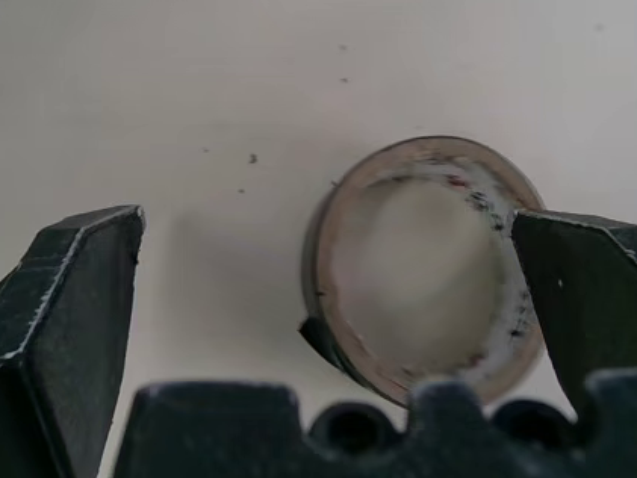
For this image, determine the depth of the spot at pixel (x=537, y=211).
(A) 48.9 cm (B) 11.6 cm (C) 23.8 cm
(B) 11.6 cm
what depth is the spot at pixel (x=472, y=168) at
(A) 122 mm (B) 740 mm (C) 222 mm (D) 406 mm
(A) 122 mm
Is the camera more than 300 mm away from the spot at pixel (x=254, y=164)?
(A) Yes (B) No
(B) No
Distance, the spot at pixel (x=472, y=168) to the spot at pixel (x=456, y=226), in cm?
1.2 cm
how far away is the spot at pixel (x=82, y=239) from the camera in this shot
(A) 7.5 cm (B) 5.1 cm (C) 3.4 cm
(A) 7.5 cm
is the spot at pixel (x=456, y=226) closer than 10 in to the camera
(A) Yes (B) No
(A) Yes
